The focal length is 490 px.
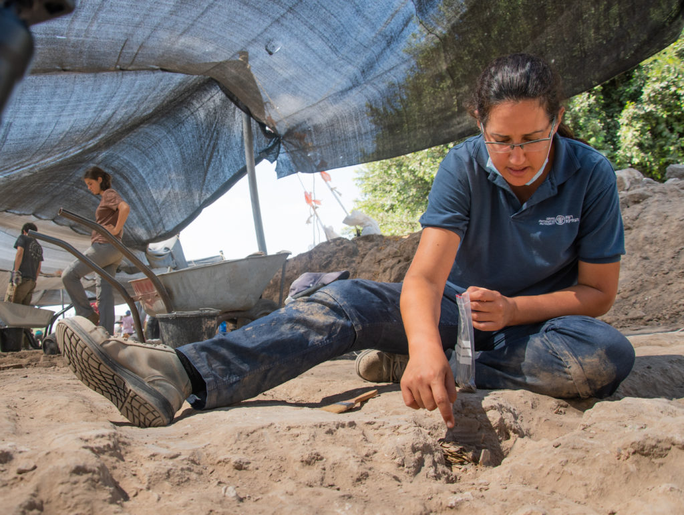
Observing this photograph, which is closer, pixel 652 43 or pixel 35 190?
pixel 652 43

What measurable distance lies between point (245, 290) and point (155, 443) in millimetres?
2995

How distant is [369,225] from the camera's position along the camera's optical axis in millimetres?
6074

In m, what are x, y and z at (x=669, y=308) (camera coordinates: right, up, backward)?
(2.10, -0.33, -3.16)

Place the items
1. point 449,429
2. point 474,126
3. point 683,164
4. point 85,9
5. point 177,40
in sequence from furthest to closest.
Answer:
point 683,164, point 474,126, point 177,40, point 85,9, point 449,429

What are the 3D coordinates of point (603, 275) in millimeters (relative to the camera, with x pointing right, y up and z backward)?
(843, -59, -1587)

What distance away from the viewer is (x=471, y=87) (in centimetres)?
366

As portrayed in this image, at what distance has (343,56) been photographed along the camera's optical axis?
358 cm

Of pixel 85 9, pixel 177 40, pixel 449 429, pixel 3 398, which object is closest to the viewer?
pixel 449 429

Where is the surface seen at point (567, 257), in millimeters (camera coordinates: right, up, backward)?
(750, -1, -1639)

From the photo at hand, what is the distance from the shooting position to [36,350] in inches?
202

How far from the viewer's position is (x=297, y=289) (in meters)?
3.61

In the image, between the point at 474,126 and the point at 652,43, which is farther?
the point at 474,126

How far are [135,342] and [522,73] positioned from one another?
4.45 ft

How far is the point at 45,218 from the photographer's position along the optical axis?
22.1 feet

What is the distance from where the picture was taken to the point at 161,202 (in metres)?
5.89

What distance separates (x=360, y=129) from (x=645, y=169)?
7136 mm

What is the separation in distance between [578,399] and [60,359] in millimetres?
3748

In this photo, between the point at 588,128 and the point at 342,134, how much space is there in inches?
267

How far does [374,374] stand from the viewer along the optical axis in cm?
195

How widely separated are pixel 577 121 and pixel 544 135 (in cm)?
894

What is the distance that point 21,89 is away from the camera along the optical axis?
345 centimetres

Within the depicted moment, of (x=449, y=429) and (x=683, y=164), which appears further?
(x=683, y=164)
